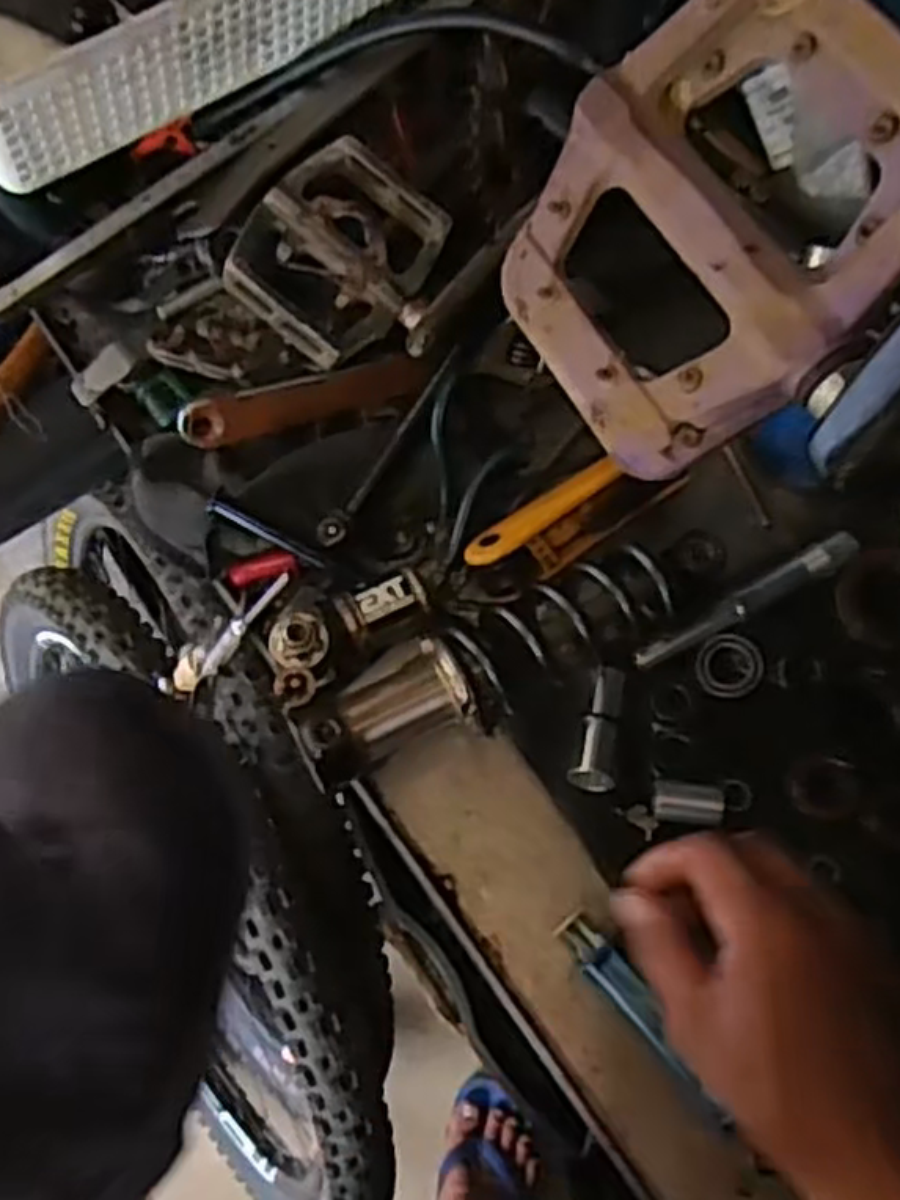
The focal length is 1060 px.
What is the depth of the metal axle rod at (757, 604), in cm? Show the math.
Opposite edges: (634, 665), (857, 540)
Real size ≈ 13.2 cm
Apparent size = √((857 - 634)² + (665 - 540)²) = 256 px
Distance from the camera = focal length · real size / apparent size = 1060 · 13.2 / 256 = 54.7 cm
